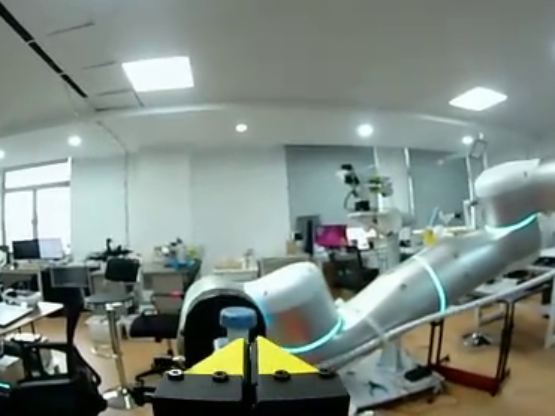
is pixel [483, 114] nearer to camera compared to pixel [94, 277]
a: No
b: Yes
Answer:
a: No
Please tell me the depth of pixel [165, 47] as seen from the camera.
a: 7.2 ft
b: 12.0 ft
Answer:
a: 7.2 ft
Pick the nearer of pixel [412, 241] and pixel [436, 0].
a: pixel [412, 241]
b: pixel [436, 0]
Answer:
b: pixel [436, 0]
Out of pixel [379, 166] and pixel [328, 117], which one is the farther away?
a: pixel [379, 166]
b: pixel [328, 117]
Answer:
a: pixel [379, 166]
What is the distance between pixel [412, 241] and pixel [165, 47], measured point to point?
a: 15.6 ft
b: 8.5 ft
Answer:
a: 15.6 ft
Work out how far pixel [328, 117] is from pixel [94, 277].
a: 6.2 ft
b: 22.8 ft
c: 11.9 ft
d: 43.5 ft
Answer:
c: 11.9 ft
